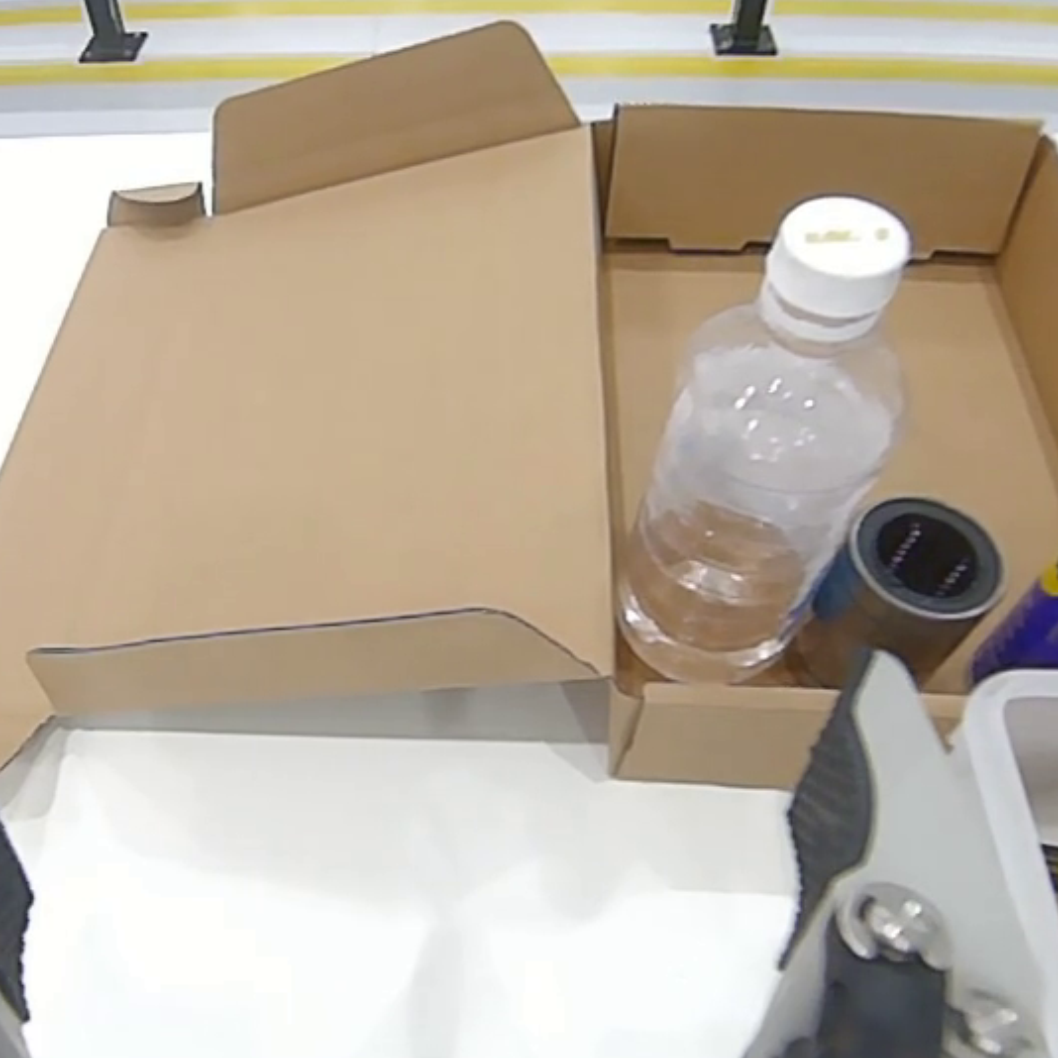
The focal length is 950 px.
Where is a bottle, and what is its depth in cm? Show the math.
Location: (781, 434)
Opposite edges: (672, 409), (878, 475)
Span in the image = sqrt((878 - 672)**2 + (475 - 409)**2) = 216 px
Real span ~ 6.0 cm
Depth = focal length * real span / span in the image = 950 * 6.0 / 216 = 26.4 cm
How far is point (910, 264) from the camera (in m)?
0.484
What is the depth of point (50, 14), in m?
2.227
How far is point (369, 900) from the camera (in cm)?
32.9
